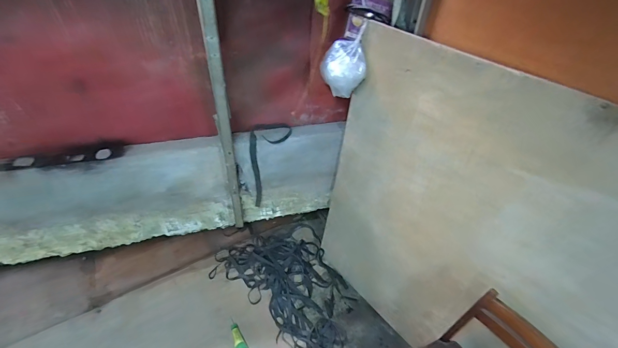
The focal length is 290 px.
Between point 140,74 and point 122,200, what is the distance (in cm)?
50.7

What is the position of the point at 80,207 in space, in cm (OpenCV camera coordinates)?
(-87.8, 13.0, 112.3)

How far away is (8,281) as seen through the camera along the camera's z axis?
1.378 m

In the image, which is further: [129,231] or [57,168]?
[129,231]

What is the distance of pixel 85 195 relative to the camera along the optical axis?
1.088 m

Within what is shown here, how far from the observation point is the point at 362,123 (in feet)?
3.585

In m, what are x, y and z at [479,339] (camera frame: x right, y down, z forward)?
(0.593, 0.576, 1.018)

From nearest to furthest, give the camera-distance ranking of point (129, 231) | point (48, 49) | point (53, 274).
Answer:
point (48, 49), point (129, 231), point (53, 274)

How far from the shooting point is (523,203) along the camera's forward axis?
76.2cm

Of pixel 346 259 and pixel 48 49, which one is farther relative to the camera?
pixel 346 259

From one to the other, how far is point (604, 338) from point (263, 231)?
4.762 ft

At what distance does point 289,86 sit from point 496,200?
80.3 cm

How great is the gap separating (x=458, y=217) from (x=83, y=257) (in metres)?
1.821

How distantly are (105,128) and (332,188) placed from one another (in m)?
0.936

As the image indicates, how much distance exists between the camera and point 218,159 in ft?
3.748

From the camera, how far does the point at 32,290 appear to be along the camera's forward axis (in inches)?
55.14

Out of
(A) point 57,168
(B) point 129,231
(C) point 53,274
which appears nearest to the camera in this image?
(A) point 57,168

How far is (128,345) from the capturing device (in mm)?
1297

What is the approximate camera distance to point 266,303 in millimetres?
1453

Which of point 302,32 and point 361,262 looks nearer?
point 302,32

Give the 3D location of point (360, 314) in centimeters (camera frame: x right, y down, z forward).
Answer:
(25.7, 70.1, 145.8)

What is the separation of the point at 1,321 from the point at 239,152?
4.423ft

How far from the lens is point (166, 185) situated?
1.165 m
